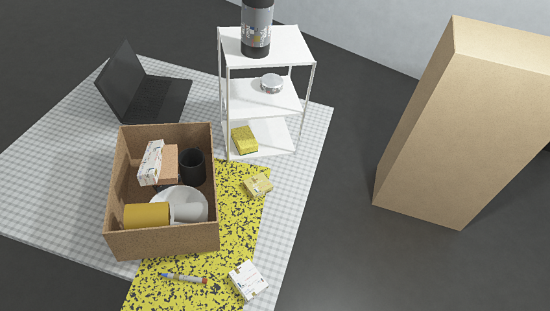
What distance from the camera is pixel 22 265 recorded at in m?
1.768

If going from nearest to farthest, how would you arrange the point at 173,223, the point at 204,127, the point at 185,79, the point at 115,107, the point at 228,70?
the point at 228,70, the point at 173,223, the point at 204,127, the point at 115,107, the point at 185,79

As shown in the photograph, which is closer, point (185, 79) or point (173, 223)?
point (173, 223)

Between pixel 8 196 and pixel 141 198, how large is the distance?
0.420 m

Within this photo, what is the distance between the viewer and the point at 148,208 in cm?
97.2

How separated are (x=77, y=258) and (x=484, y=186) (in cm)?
184.8

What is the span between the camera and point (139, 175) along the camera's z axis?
1018 mm

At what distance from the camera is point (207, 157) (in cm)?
133.4

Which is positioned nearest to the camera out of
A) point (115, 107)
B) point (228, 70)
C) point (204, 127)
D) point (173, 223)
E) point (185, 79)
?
point (228, 70)

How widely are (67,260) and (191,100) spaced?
107.3cm

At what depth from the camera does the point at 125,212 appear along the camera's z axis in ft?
3.135

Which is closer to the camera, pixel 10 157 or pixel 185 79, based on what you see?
pixel 10 157

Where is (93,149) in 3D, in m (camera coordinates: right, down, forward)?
(-0.674, -0.023, 1.313)

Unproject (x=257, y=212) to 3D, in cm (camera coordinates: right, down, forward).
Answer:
(-5.8, 19.3, 120.3)

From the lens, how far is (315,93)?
2880 mm

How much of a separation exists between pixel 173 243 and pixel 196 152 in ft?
1.102

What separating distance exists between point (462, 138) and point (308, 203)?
92.6 centimetres

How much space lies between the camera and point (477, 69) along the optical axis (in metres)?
1.411

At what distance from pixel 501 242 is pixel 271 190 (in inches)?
65.32

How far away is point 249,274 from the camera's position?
103.1 cm

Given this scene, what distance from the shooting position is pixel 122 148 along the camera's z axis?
3.866 ft

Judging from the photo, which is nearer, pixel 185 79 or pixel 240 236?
pixel 240 236

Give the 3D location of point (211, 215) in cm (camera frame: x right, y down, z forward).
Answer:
(-21.2, 19.9, 117.4)
